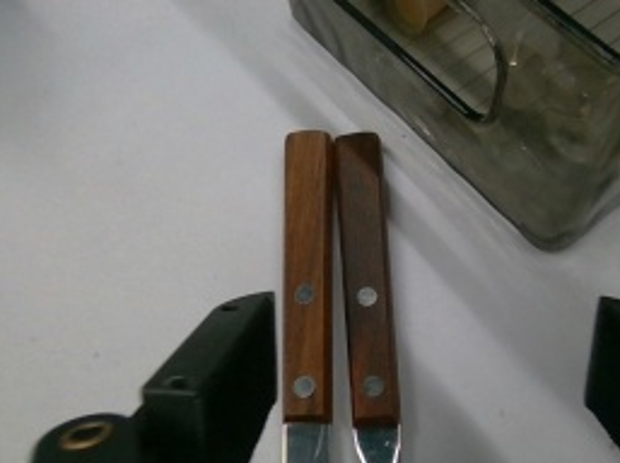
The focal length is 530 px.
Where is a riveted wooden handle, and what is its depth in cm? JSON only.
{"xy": [358, 148], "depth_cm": 17.4}
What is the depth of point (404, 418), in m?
0.150
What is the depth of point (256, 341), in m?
0.088
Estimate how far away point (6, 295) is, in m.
0.173
